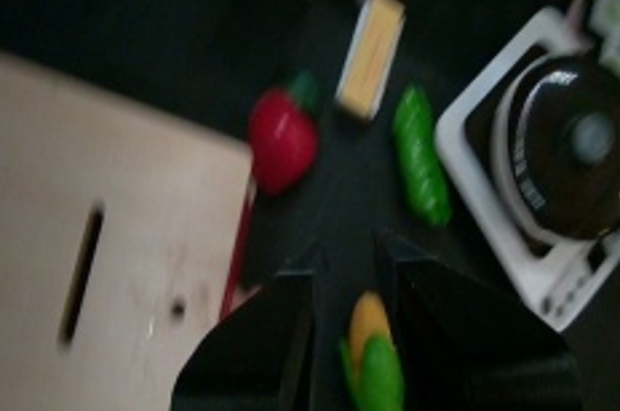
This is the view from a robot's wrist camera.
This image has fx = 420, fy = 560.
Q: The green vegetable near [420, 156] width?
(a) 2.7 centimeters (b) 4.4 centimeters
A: a
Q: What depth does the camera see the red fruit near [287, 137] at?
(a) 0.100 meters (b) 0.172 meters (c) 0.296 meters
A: c
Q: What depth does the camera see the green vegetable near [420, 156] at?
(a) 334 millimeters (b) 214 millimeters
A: a
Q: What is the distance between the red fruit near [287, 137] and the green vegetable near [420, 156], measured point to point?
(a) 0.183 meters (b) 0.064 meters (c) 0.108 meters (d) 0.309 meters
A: c
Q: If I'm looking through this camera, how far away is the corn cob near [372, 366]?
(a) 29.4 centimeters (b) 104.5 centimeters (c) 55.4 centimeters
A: a
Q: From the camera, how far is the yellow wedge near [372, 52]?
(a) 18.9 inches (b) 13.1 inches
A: b
